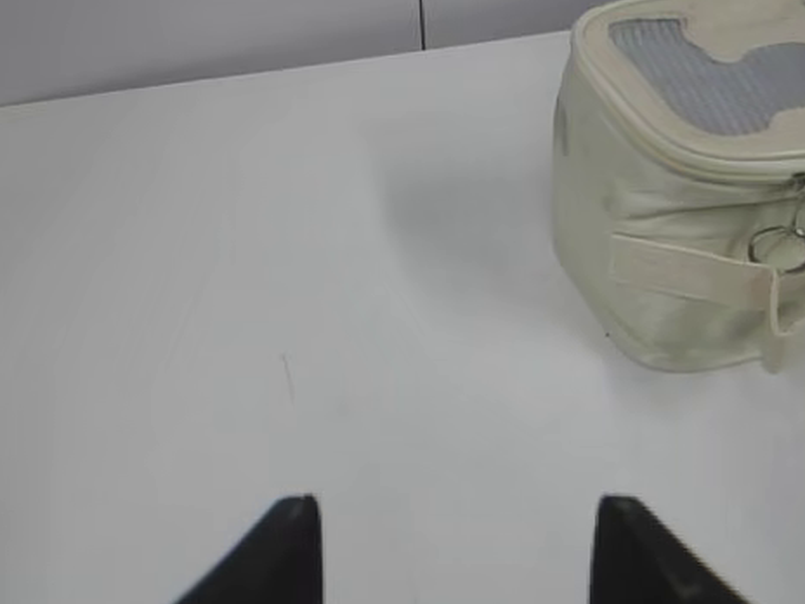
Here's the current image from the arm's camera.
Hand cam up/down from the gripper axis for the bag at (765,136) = Up.
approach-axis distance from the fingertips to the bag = 287 mm.
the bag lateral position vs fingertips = 142 mm right.
